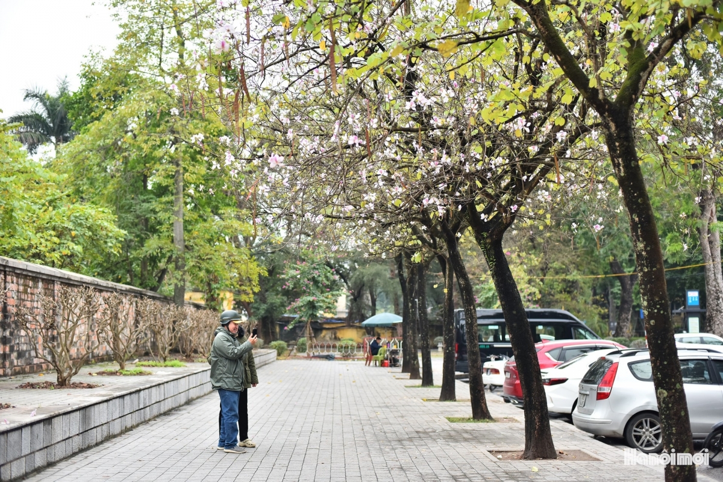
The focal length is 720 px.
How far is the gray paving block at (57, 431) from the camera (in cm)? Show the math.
Endpoints: (55, 416), (56, 441)
Physical span ≈ 29.0 cm
Span in pixels = √((56 − 55)² + (441 − 416)²) = 25 px
Distance from the camera = focal length × physical span ÷ span in pixels = 720 × 29.0 ÷ 25 = 835.2 cm
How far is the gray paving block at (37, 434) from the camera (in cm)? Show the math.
Endpoints: (39, 421), (38, 450)
Physical span ≈ 31.5 cm
Span in pixels = √((39 − 38)² + (450 − 421)²) = 29 px
Distance from the camera = focal length × physical span ÷ span in pixels = 720 × 31.5 ÷ 29 = 782.1 cm
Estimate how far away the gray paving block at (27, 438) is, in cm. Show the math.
Endpoints: (28, 424), (27, 454)
Physical span ≈ 30.9 cm
Span in pixels = √((28 − 27)² + (454 − 424)²) = 30 px
Distance from the camera = focal length × physical span ÷ span in pixels = 720 × 30.9 ÷ 30 = 741.6 cm
